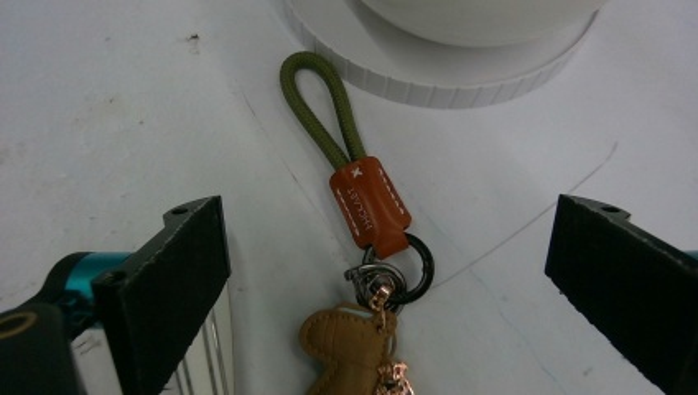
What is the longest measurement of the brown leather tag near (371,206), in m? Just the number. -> 0.039
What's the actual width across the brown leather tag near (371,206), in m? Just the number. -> 0.022
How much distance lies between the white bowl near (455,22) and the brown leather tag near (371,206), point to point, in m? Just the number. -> 0.074
